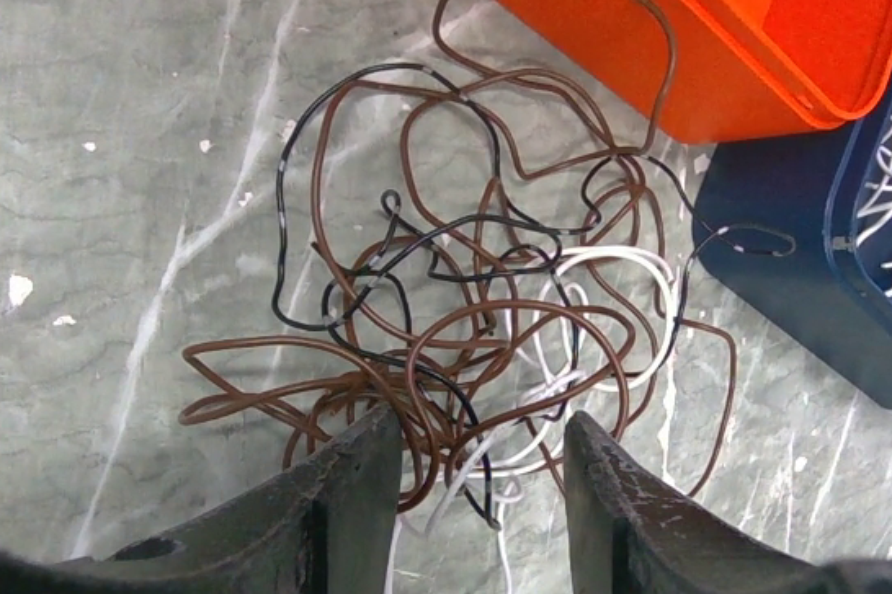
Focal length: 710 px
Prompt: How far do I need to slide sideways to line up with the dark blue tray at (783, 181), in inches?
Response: 3.6 inches right.

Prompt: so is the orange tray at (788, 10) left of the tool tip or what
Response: Nope.

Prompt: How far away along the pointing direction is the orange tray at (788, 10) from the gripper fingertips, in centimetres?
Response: 16.3 centimetres.

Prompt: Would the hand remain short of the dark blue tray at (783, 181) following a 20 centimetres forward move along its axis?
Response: Nope.

